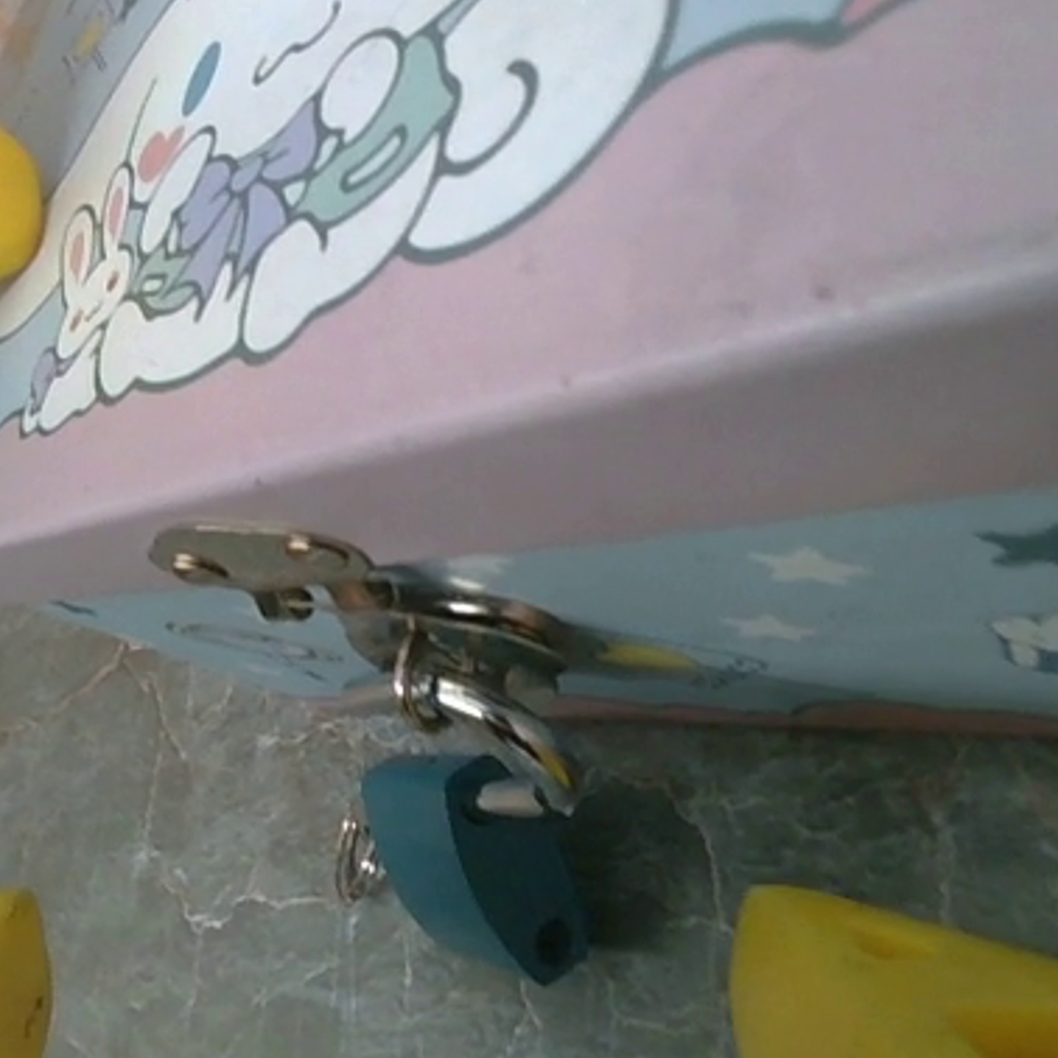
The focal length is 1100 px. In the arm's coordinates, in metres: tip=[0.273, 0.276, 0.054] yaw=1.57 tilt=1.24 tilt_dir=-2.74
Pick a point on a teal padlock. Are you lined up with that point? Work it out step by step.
Teal padlock: at (482, 880)
Where the gripper would land if it went straight down: (667, 1001)
Offset right in the picture ≈ -0.002 m
Offset up in the picture ≈ 0.008 m
Picture right, in the arm's axes = (cos(yaw), sin(yaw)) = (cos(1.57), sin(1.57)) = (0.001, 1.000)
Picture up, in the arm's axes = (-sin(yaw), cos(yaw)) = (-1.000, 0.001)
Move = offset right × picture right + offset up × picture up = -0.002 × (0.001, 1.000) + 0.008 × (-1.000, 0.001) = (-0.008, -0.002) m
Target = tip + move = (0.273, 0.276) + (-0.008, -0.002) = (0.265, 0.274) m
Distance to move = √((-0.008)² + (-0.002)²) = 0.008 m
Lined up (within 0.02 m)? 0.008 < 0.02, so yes
